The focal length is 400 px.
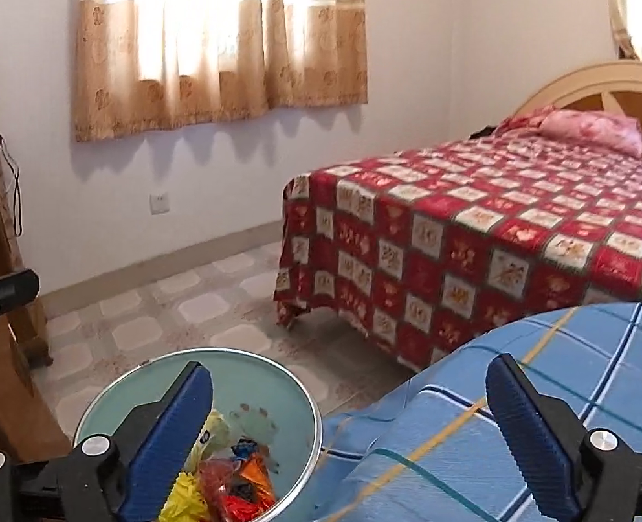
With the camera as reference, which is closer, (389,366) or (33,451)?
(33,451)

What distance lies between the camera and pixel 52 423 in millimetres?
734

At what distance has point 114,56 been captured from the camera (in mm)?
1268

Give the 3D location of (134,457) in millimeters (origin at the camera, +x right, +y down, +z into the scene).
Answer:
(-41, 42, 72)

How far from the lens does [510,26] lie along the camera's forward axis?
2.212 metres

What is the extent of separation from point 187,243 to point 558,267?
5.442ft

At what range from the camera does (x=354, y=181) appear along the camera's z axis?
39.21 inches

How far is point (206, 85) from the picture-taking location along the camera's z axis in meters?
1.555

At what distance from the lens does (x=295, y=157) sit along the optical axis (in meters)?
2.107

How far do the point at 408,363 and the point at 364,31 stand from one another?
180.9 cm

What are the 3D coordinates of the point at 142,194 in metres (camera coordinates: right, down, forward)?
(-0.797, -0.291, 1.640)

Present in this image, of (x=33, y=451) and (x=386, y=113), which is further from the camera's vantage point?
(x=386, y=113)

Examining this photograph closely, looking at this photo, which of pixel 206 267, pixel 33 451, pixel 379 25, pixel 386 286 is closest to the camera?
pixel 33 451

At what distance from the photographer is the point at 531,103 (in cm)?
226.6

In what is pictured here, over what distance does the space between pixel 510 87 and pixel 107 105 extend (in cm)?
249.1

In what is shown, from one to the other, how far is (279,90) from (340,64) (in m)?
0.478

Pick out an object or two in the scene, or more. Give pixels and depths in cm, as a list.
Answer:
- curtains (221, 52): 156.4 cm
- bedspread (512, 247): 66.5 cm

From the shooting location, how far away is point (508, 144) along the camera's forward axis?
5.129ft
